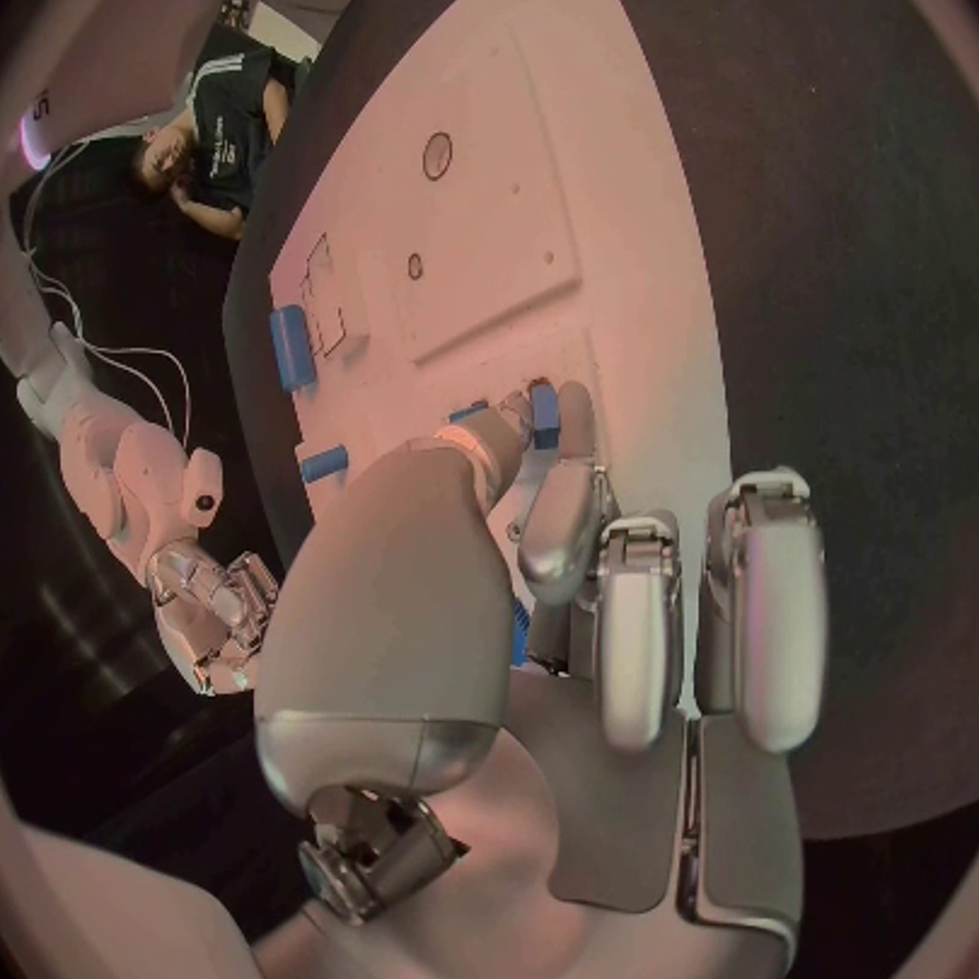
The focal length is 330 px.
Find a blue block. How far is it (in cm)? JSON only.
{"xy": [288, 325], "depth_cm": 24.5}
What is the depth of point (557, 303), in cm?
14.1
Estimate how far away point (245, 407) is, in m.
0.480
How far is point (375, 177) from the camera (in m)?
0.173
